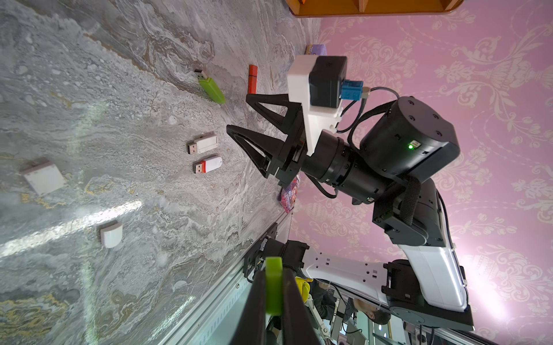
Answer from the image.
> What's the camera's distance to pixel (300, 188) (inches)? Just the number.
33.8
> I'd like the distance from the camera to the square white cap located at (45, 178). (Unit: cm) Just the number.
13.7
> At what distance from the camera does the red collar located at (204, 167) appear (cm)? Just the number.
28.4
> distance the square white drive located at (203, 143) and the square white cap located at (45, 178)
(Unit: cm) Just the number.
15.4
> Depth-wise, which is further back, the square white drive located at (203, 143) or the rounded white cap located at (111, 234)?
square white drive
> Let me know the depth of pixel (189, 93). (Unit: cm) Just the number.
24.1
